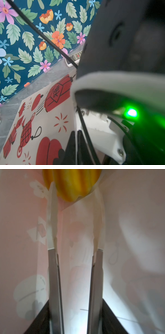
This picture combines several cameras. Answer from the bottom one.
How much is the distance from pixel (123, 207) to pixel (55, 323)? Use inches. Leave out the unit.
5.4
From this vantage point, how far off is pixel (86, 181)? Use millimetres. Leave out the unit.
128
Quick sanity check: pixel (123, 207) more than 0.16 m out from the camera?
no
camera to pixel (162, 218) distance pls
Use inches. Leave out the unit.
4.0
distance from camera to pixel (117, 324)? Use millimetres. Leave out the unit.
70
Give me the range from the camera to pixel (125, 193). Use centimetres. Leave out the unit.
12.2
